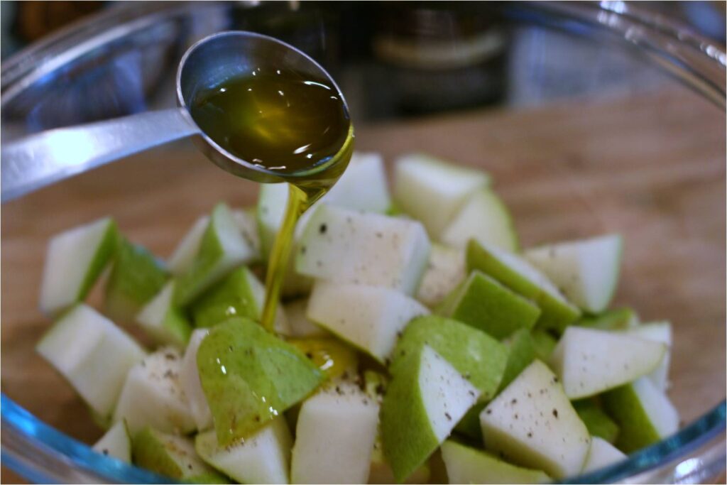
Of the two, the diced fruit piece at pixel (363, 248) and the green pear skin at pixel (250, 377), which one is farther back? the diced fruit piece
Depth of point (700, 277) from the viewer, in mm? 307 millimeters
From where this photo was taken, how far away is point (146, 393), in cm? 24.9 centimeters
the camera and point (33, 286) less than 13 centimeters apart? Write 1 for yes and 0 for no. 0
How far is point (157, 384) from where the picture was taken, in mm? 249 millimeters
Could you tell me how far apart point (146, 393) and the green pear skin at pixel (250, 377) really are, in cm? 3.5 centimeters
